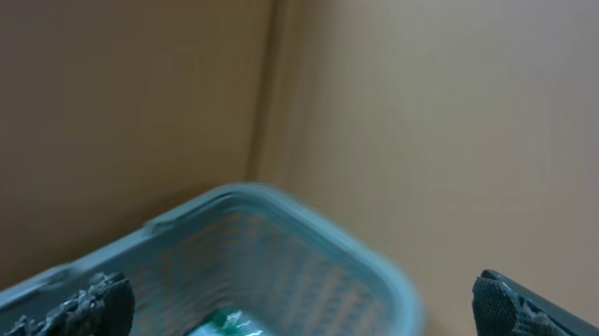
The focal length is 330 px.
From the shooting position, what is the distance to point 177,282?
0.44 metres

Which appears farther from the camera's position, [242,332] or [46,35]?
[242,332]

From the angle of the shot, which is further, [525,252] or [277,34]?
[277,34]

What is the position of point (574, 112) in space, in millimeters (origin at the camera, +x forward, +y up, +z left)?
(378, 65, -322)

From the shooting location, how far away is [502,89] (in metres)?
0.42

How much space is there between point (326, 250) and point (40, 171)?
1.104ft

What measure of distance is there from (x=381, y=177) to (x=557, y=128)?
9.96 inches

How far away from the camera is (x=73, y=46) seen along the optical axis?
1.068ft

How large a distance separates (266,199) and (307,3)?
327 mm

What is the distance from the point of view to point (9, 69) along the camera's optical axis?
0.30 m

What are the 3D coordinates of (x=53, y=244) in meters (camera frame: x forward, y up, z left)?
(0.389, -0.090, 0.289)

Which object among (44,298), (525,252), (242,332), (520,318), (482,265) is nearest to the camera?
(520,318)

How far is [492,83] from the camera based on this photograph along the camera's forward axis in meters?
0.42

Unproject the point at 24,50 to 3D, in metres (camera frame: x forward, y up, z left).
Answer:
(0.298, 0.105, 0.245)

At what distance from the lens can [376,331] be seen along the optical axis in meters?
0.39

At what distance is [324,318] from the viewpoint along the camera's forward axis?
46.8 cm

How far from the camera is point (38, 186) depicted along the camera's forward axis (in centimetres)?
35.2

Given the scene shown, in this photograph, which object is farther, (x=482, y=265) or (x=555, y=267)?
(x=482, y=265)

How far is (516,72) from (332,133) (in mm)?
292

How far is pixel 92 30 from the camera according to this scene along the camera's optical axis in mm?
332

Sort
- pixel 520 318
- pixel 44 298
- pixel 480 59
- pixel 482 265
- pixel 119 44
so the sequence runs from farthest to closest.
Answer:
pixel 482 265, pixel 480 59, pixel 119 44, pixel 44 298, pixel 520 318

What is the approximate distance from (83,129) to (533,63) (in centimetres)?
52.1

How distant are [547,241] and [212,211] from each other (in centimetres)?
45.6
